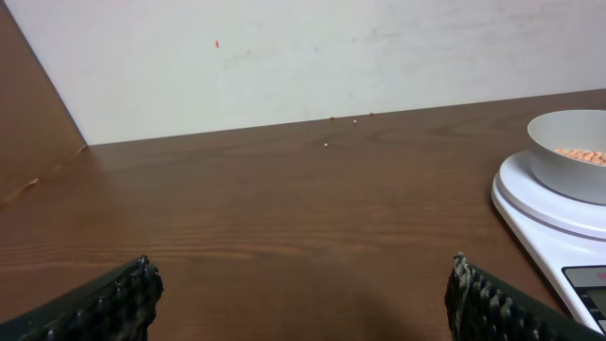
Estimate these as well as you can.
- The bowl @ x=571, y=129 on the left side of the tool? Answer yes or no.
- No.
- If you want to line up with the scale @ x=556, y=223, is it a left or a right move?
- Right.
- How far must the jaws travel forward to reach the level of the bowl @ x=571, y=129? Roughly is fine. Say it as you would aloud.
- Twenty-four centimetres.
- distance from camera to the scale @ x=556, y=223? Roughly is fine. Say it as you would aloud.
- Twenty-six centimetres.
